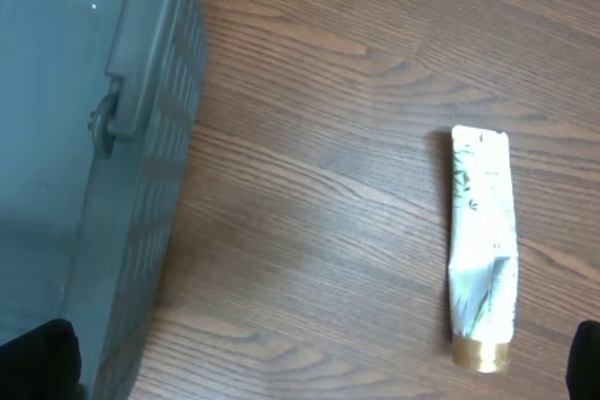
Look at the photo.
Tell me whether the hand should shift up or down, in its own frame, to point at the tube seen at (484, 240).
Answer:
down
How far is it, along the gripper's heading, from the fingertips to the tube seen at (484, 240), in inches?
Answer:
roughly 10.6 in
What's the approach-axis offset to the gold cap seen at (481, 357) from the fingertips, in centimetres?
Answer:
roughly 21.6 cm
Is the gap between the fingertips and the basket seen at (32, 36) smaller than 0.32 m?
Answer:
no
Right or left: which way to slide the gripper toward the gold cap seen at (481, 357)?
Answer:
right
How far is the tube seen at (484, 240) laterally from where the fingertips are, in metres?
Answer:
right by 0.145 m
